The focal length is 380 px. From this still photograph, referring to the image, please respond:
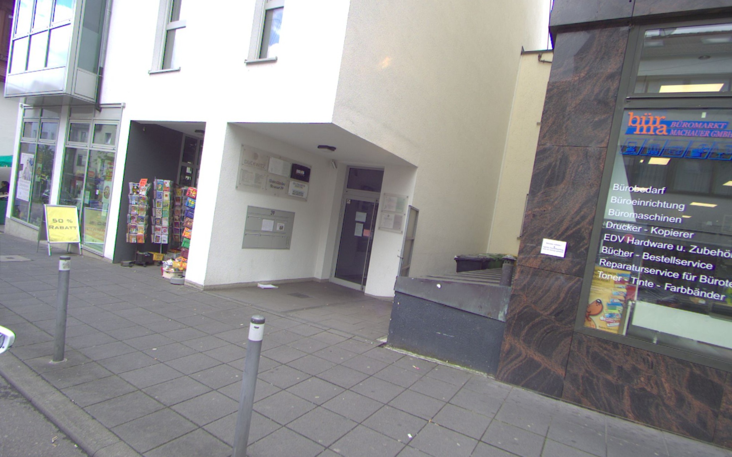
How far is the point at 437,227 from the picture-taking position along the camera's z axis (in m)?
9.44

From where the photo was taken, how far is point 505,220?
13.9 meters

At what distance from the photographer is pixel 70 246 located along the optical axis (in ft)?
31.2

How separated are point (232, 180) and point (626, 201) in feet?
19.5

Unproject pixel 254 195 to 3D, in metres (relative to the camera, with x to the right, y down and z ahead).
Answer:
(-2.21, -0.81, 7.33)

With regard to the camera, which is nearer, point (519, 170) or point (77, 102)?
point (77, 102)

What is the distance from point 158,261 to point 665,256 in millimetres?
9270

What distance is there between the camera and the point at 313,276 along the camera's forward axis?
925 cm

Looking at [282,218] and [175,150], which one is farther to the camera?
[175,150]

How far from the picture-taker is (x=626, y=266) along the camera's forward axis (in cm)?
341

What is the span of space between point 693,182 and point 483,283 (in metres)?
7.82

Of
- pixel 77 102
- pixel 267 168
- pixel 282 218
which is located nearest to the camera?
pixel 267 168

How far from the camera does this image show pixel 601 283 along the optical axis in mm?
3619

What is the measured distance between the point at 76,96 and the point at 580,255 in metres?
10.6

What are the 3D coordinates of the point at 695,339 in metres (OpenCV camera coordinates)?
(2.84, 0.84, 3.26)

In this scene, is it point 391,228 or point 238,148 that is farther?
point 391,228

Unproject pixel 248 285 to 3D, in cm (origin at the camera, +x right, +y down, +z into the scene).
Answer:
(-238, 90, 754)

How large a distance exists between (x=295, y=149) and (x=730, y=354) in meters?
7.35

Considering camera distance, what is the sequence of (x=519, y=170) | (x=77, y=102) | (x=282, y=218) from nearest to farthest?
(x=282, y=218) → (x=77, y=102) → (x=519, y=170)

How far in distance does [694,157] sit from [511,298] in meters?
1.98

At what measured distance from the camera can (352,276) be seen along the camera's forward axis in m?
10.8

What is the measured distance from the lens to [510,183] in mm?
13843

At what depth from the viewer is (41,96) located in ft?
30.2
